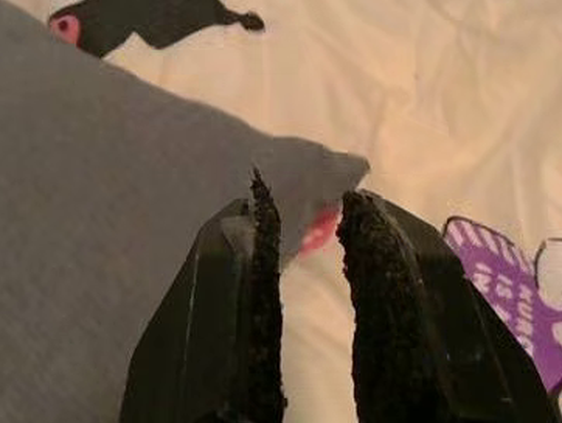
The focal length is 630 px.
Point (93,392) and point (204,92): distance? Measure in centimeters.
roughly 22.9cm

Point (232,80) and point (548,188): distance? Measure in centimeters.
roughly 21.8cm

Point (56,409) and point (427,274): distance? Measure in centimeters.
roughly 20.2cm

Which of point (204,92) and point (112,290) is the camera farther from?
Probably point (204,92).

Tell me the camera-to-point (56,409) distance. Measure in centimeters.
The depth is 24.4cm.

